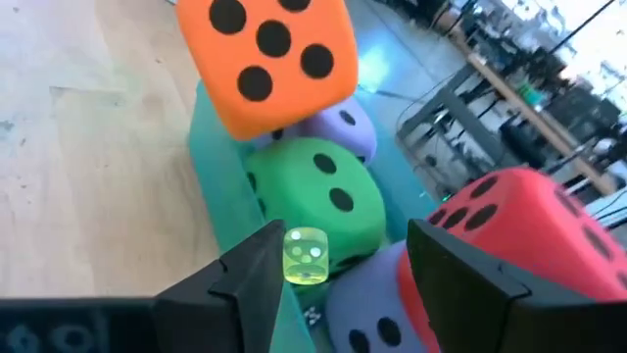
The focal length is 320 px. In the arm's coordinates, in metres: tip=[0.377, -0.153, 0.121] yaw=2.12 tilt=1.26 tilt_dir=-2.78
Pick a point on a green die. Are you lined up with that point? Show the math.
Green die: pixel (323, 200)
Going straight down, the gripper lands at: (224, 349)
Error right in the picture ≈ 0.015 m
Error up in the picture ≈ 0.054 m
Picture right, in the arm's axes = (cos(yaw), sin(yaw)) = (cos(2.12), sin(2.12)) = (-0.522, 0.853)
Picture up, in the arm's axes = (-sin(yaw), cos(yaw)) = (-0.853, -0.522)
Move = error right × picture right + error up × picture up = 0.015 × (-0.522, 0.853) + 0.054 × (-0.853, -0.522) = (-0.054, -0.015) m
New position = tip + move = (0.377, -0.153) + (-0.054, -0.015) = (0.323, -0.168) m
Distance to move = √((-0.054)² + (-0.015)²) = 0.056 m
Lined up (within 0.02 m)? 0.056 ≥ 0.02, so no
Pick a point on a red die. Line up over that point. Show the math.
Red die: pixel (509, 246)
Going straight down, the gripper lands at: (224, 349)
Error right in the picture ≈ 0.063 m
Error up in the picture ≈ 0.004 m
Picture right, in the arm's axes = (cos(yaw), sin(yaw)) = (cos(2.12), sin(2.12)) = (-0.522, 0.853)
Picture up, in the arm's axes = (-sin(yaw), cos(yaw)) = (-0.853, -0.522)
Move = error right × picture right + error up × picture up = 0.063 × (-0.522, 0.853) + 0.004 × (-0.853, -0.522) = (-0.036, 0.052) m
New position = tip + move = (0.377, -0.153) + (-0.036, 0.052) = (0.341, -0.101) m
Distance to move = √((-0.036)² + 0.052²) = 0.063 m
Lined up before the move (within 0.02 m)? 0.063 ≥ 0.02, so no
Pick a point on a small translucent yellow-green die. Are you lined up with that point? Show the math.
Small translucent yellow-green die: pixel (306, 257)
Going straight down, the gripper lands at: (224, 349)
Error right in the picture ≈ -0.010 m, ignoring height (the point only appears right of the landing spot because of the viewpoint)
Error up in the picture ≈ -0.009 m, ignoring height (the point only appears above the landing spot because of the viewpoint)
Picture right, in the arm's axes = (cos(yaw), sin(yaw)) = (cos(2.12), sin(2.12)) = (-0.522, 0.853)
Picture up, in the arm's axes = (-sin(yaw), cos(yaw)) = (-0.853, -0.522)
Move = error right × picture right + error up × picture up = -0.010 × (-0.522, 0.853) + (-0.009) × (-0.853, -0.522) = (0.013, -0.004) m
New position = tip + move = (0.377, -0.153) + (0.013, -0.004) = (0.390, -0.157) m
Distance to move = √(0.013² + (-0.004)²) = 0.014 m
Lined up (within 0.02 m)? 0.014 < 0.02, so yes
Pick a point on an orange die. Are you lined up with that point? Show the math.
Orange die: pixel (275, 53)
Going straight down, the gripper lands at: (224, 349)
Error right in the picture ≈ -0.041 m, ignoring height (the point only appears right of the landing spot because of the viewpoint)
Error up in the picture ≈ 0.079 m
Picture right, in the arm's axes = (cos(yaw), sin(yaw)) = (cos(2.12), sin(2.12)) = (-0.522, 0.853)
Picture up, in the arm's axes = (-sin(yaw), cos(yaw)) = (-0.853, -0.522)
Move = error right × picture right + error up × picture up = -0.041 × (-0.522, 0.853) + 0.079 × (-0.853, -0.522) = (-0.046, -0.076) m
New position = tip + move = (0.377, -0.153) + (-0.046, -0.076) = (0.331, -0.229) m
Distance to move = √((-0.046)² + (-0.076)²) = 0.089 m
Lined up (within 0.02 m)? 0.089 ≥ 0.02, so no
